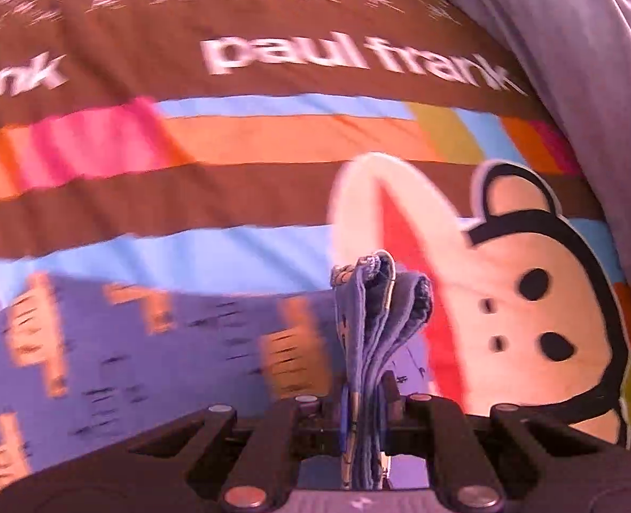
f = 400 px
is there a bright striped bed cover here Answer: Yes.
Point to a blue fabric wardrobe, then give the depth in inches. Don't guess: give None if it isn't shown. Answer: None
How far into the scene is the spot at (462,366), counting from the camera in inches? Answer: About 11.9 inches.
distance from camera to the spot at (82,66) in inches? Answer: Estimated at 14.4 inches.
